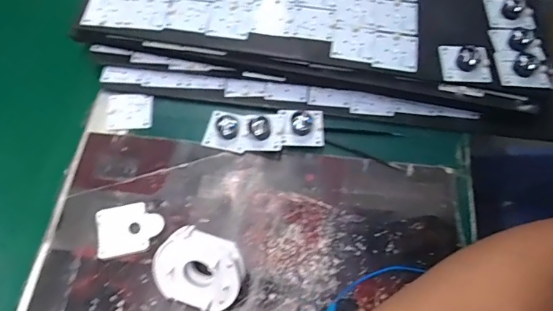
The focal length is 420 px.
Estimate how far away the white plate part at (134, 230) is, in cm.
38.5
